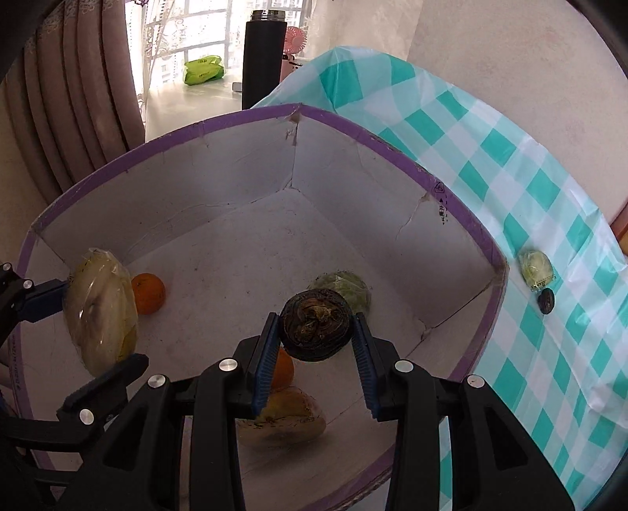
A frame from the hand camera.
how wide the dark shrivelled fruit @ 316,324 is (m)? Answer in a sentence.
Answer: The real-world width of the dark shrivelled fruit @ 316,324 is close to 0.034 meters.
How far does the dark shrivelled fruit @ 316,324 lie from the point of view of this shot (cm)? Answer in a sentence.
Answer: The dark shrivelled fruit @ 316,324 appears at a camera distance of 10.8 centimeters.
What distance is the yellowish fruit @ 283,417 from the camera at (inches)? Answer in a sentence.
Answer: Along the camera's viewing axis, the yellowish fruit @ 283,417 is 4.5 inches out.
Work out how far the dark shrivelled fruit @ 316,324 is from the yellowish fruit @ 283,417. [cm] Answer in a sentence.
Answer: A string stretched from the dark shrivelled fruit @ 316,324 to the yellowish fruit @ 283,417 would measure 6.1 centimeters.
